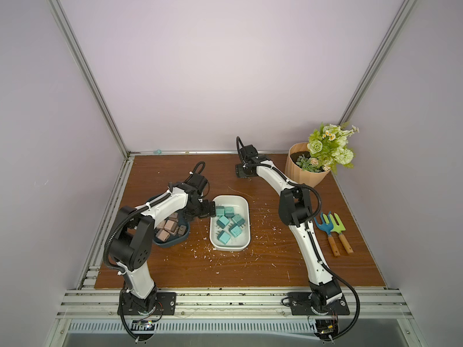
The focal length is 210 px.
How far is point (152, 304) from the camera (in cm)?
68.2
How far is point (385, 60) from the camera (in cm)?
83.1
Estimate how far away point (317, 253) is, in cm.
67.3
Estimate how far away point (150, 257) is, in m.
0.854
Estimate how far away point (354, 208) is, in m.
1.039
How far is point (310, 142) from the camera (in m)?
0.884
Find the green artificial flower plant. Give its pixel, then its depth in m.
(328, 149), 0.863 m
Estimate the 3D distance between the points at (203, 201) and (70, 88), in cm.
77.0
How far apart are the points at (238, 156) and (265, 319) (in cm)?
60.8
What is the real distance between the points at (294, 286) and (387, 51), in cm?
96.7
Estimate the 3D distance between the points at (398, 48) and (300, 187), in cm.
67.9
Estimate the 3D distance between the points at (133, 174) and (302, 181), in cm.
87.0
